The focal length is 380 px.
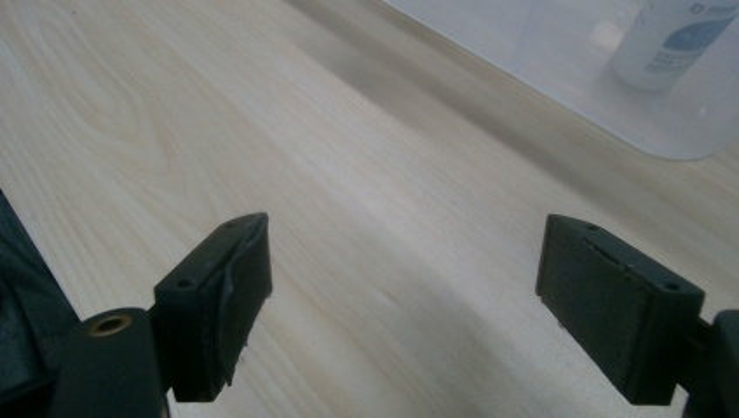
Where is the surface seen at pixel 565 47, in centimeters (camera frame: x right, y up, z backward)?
(10.1, 8.3, -19.3)

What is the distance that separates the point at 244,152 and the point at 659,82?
0.198m

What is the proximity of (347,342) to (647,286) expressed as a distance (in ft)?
0.337

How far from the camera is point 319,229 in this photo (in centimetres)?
16.3

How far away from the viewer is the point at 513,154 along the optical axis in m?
0.171

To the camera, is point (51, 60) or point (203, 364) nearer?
point (203, 364)

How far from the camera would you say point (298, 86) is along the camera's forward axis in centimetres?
19.7

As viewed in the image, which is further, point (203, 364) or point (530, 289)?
point (530, 289)

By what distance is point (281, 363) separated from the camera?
5.58 inches

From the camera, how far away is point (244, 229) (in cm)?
8.8

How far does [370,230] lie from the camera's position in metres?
0.161

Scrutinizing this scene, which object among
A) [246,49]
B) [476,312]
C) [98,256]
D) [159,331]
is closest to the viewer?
[159,331]

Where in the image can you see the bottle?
(668, 35)

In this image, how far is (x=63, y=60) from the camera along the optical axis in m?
0.220

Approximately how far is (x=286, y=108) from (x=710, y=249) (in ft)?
0.631

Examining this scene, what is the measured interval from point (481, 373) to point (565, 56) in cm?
15.9

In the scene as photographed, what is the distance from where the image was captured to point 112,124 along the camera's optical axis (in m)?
0.197

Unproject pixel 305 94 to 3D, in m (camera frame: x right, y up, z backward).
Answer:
(-0.032, 0.058, -0.194)
